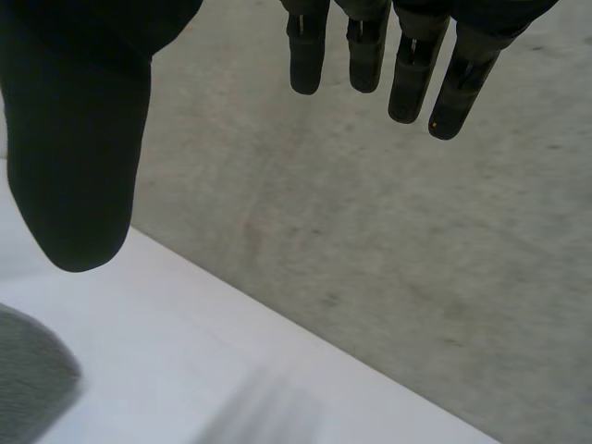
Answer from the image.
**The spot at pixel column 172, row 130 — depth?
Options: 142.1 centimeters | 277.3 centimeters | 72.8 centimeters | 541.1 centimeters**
72.8 centimeters

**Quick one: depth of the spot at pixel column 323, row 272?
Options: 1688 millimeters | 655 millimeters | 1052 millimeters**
655 millimeters

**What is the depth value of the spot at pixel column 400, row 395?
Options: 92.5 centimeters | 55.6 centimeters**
55.6 centimeters

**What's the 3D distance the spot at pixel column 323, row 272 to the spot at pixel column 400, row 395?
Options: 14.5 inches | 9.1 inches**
9.1 inches

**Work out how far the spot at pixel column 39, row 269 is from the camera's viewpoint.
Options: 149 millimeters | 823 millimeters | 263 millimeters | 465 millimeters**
465 millimeters

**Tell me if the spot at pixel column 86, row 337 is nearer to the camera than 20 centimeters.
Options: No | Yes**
No

